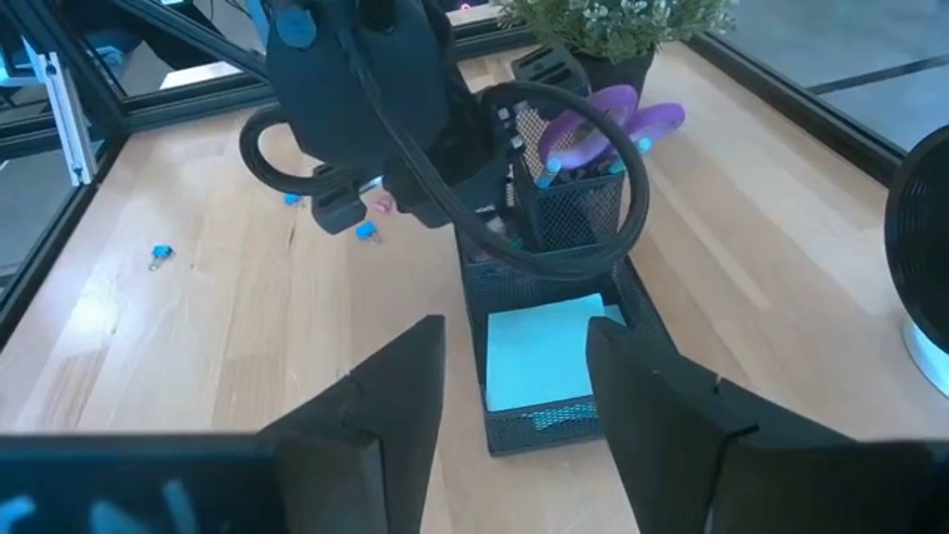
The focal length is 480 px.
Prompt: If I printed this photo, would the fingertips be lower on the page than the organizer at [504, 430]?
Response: Nope.

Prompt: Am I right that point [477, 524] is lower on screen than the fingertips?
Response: Yep.

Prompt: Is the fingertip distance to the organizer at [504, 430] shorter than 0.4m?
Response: Yep.

